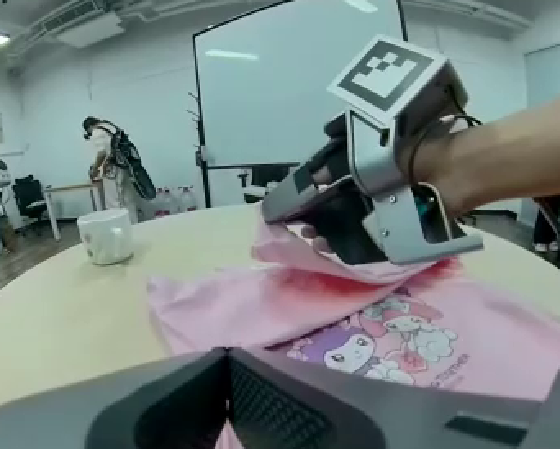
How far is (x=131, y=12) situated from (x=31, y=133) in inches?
116.77

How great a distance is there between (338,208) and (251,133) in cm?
127.2

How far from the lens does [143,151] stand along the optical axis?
306.3 centimetres

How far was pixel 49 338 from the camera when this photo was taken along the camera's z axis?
0.594 feet

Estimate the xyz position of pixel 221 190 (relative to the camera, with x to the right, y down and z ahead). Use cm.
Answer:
(-76.5, -45.5, 321.1)

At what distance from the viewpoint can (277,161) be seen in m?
1.358

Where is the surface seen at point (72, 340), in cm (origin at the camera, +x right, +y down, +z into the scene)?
(-21.4, 12.7, 18.8)

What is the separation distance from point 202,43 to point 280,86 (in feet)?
2.024

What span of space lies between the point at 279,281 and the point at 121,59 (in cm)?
408.6

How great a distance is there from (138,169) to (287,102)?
195.4cm

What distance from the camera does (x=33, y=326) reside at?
0.190 meters

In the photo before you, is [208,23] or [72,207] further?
[72,207]

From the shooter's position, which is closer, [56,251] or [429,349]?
[429,349]

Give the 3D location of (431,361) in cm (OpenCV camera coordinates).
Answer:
(13.7, 11.6, 19.2)

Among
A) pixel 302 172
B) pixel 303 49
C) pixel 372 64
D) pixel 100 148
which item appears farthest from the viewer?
pixel 100 148

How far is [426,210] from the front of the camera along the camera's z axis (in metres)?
0.156

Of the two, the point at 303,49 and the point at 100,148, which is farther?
the point at 100,148

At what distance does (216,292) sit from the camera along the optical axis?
0.247 metres

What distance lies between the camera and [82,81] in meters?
2.723

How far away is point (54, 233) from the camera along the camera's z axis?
2.456m

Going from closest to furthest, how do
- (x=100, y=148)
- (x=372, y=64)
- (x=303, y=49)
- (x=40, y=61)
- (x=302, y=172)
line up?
(x=372, y=64) < (x=302, y=172) < (x=303, y=49) < (x=100, y=148) < (x=40, y=61)

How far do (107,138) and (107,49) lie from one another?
1.925m

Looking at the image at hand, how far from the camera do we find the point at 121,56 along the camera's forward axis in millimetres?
2677
